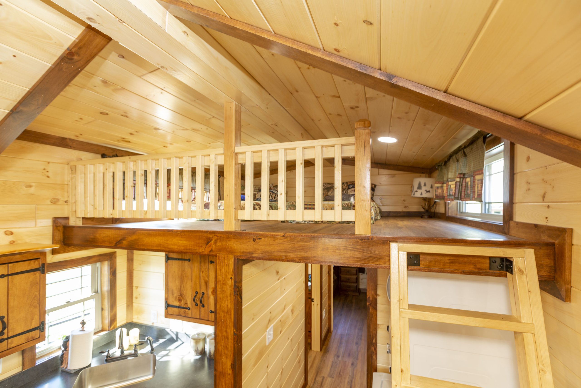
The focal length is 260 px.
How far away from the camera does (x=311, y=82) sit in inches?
68.1

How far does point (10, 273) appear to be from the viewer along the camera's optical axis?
1794mm

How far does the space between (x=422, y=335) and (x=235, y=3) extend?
223 cm

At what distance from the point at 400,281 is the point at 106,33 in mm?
1727

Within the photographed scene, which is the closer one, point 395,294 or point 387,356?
point 395,294

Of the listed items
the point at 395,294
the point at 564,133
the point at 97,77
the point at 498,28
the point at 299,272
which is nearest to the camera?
the point at 498,28

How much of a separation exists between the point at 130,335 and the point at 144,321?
0.46m

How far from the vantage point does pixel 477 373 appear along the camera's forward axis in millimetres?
1615

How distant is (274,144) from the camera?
1.58 m

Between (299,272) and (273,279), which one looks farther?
(299,272)

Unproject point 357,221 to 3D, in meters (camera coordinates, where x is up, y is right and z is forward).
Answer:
(-0.15, 0.36, 1.38)

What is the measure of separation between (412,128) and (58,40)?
96.9 inches

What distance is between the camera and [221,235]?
5.47 feet

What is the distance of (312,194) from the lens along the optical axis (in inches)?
185

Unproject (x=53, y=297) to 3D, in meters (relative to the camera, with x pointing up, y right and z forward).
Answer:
(-1.02, -2.33, 2.51)

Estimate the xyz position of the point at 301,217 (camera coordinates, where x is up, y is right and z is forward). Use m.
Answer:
(-0.14, 0.06, 1.49)

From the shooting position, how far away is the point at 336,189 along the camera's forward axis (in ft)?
4.63

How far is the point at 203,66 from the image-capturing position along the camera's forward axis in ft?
4.52

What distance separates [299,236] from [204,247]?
26.1 inches

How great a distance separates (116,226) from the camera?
6.68 ft

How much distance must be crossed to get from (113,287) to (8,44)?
2670mm

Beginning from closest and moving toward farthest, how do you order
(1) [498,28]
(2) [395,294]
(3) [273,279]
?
(1) [498,28] < (2) [395,294] < (3) [273,279]
